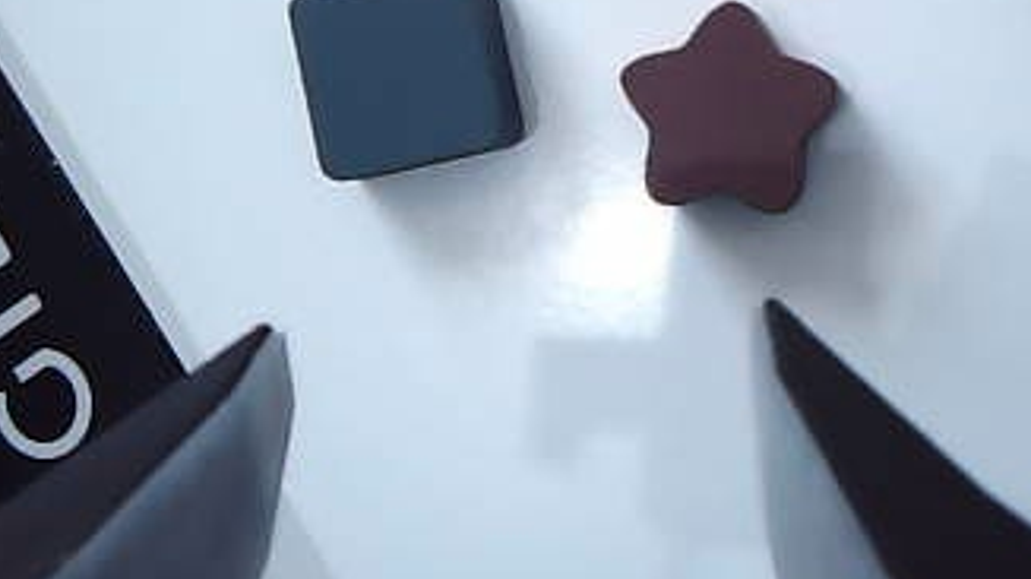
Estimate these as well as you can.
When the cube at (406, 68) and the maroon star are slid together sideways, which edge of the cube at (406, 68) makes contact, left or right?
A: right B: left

A

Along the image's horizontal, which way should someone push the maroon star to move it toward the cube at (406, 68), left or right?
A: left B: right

A

